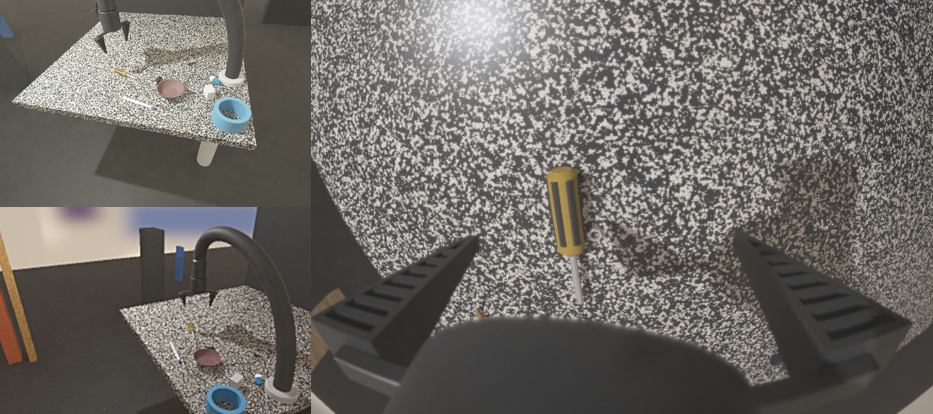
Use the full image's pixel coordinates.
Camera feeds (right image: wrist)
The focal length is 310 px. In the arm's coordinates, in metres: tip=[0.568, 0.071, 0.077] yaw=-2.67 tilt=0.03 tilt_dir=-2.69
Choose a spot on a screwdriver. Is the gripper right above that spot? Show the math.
Screwdriver: at (567, 218)
Where the gripper would land: (607, 168)
Error right in the image ~ -0.027 m
Error up in the image ~ -0.027 m
Image right, in the arm's axes = (cos(yaw), sin(yaw)) = (cos(-2.67), sin(-2.67)) = (-0.891, -0.454)
Image up, in the arm's axes = (-sin(yaw), cos(yaw)) = (0.454, -0.891)
Move = error right * image right + error up * image up = -0.027 * (-0.891, -0.454) + (-0.027) * (0.454, -0.891) = (0.012, 0.036) m
Goal = tip + move = (0.568, 0.071) + (0.012, 0.036) = (0.580, 0.107) m
Distance to move = sqrt(0.012**2 + 0.036**2) = 0.038 m
Lined up (within 0.02 m)? 0.038 >= 0.02, so no
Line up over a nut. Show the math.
Nut: at (596, 230)
Where the gripper would land: (607, 168)
Error right in the image ~ -0.010 m
Error up in the image ~ -0.043 m
Image right, in the arm's axes = (cos(yaw), sin(yaw)) = (cos(-2.67), sin(-2.67)) = (-0.891, -0.454)
Image up, in the arm's axes = (-sin(yaw), cos(yaw)) = (0.454, -0.891)
Move = error right * image right + error up * image up = -0.010 * (-0.891, -0.454) + (-0.043) * (0.454, -0.891) = (-0.011, 0.043) m
Goal = tip + move = (0.568, 0.071) + (-0.011, 0.043) = (0.557, 0.114) m
Distance to move = sqrt((-0.011)**2 + 0.043**2) = 0.044 m
Already lined up (within 0.02 m)? 0.044 >= 0.02, so no
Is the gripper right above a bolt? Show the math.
Bolt: at (775, 360)
Where the gripper would land: (607, 168)
Error right in the image ~ 0.174 m
Error up in the image ~ -0.222 m
Image right, in the arm's axes = (cos(yaw), sin(yaw)) = (cos(-2.67), sin(-2.67)) = (-0.891, -0.454)
Image up, in the arm's axes = (-sin(yaw), cos(yaw)) = (0.454, -0.891)
Move = error right * image right + error up * image up = 0.174 * (-0.891, -0.454) + (-0.222) * (0.454, -0.891) = (-0.256, 0.119) m
Goal = tip + move = (0.568, 0.071) + (-0.256, 0.119) = (0.312, 0.190) m
Distance to move = sqrt((-0.256)**2 + 0.119**2) = 0.282 m
Lined up (within 0.02 m)? 0.282 >= 0.02, so no
